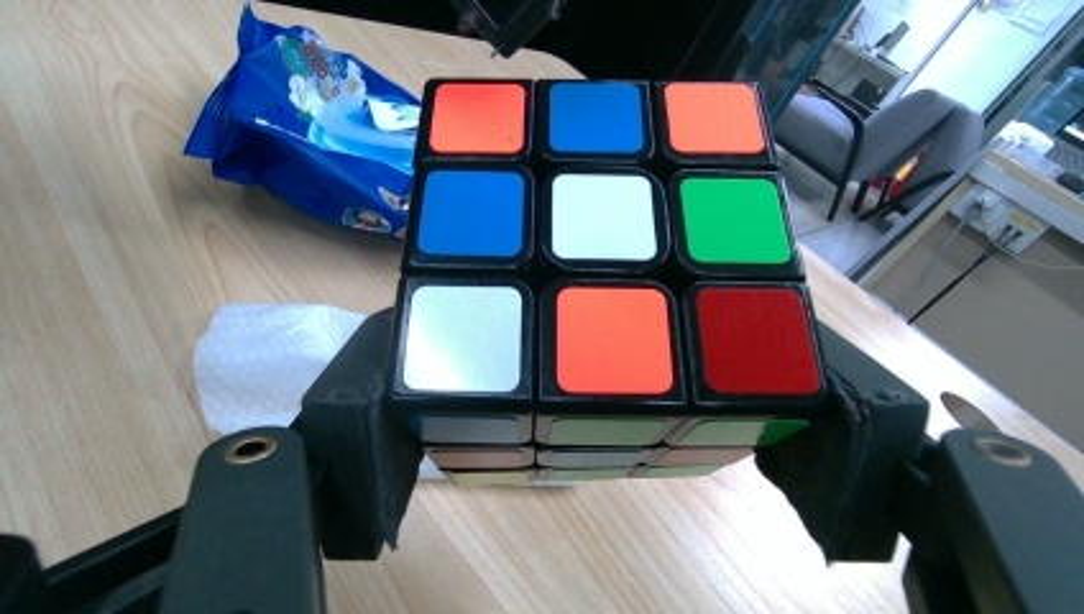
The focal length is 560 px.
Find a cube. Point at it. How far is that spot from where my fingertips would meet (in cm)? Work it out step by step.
Where the fingertips would meet: at (584, 339), depth ≈ 11.2 cm
Cube: at (609, 241), depth ≈ 7.8 cm
Forward = object depth − fingertip depth = 7.8 − 11.2 = -3.4 cm
Right of the fingertips ≈ 0.1 cm
Down from the fingertips ≈ -1.6 cm
Distance = √(forward² + right² + down²) = √((-3.4)² + 0.1² + (-1.6)²) = 3.8 cm
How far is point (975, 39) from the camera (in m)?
3.54
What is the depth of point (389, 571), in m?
0.16
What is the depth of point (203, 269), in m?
0.21
